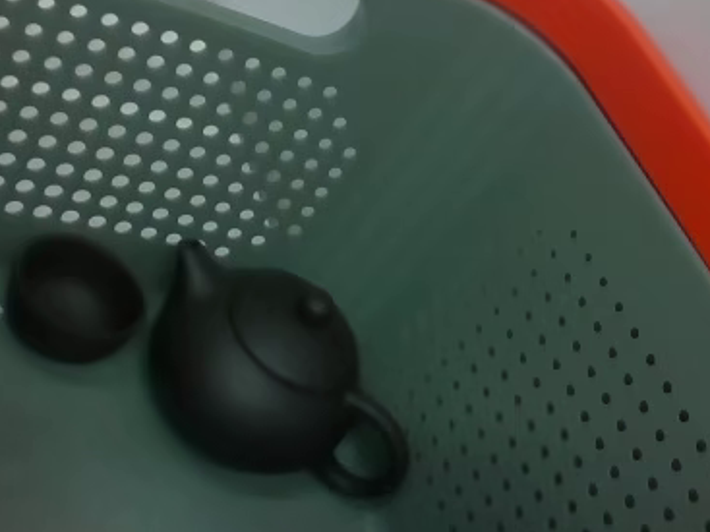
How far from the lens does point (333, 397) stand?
1.390ft

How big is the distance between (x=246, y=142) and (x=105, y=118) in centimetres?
5.3

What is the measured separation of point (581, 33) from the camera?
0.398m

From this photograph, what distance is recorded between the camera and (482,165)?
431 millimetres

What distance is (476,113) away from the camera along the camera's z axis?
1.384ft

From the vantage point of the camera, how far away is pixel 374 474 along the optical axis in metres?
0.453

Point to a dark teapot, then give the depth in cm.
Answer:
[262,372], 40.7 cm

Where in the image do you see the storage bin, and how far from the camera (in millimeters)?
(542, 422), 400 millimeters

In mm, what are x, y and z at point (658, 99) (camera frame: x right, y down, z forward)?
(97, -53, 375)

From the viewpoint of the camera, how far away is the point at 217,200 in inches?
17.18

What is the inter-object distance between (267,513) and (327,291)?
9.9 centimetres

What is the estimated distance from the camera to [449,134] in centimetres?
42.9

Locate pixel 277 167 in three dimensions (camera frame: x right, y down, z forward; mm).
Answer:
(-29, -37, 435)

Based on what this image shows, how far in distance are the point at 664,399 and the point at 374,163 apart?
14.3 centimetres

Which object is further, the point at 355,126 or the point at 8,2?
the point at 355,126

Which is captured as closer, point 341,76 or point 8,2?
point 8,2

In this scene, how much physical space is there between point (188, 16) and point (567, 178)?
138 mm

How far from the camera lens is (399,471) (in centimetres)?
44.6
